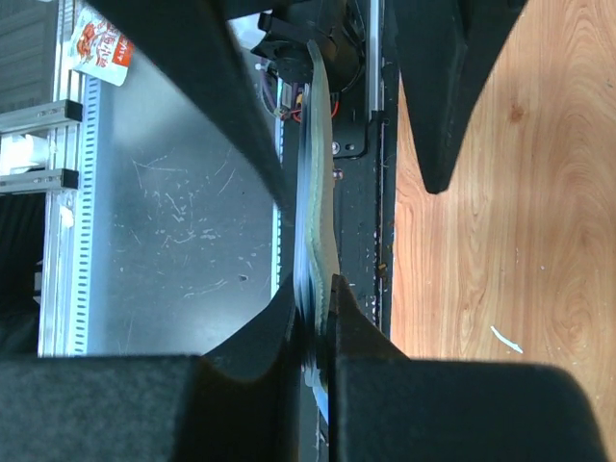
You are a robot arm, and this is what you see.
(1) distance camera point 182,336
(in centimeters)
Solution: approximately 55cm
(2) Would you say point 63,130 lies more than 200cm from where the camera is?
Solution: no
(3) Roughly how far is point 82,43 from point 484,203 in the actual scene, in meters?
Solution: approximately 0.67m
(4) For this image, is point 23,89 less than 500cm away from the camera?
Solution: yes
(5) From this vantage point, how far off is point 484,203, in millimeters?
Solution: approximately 379mm
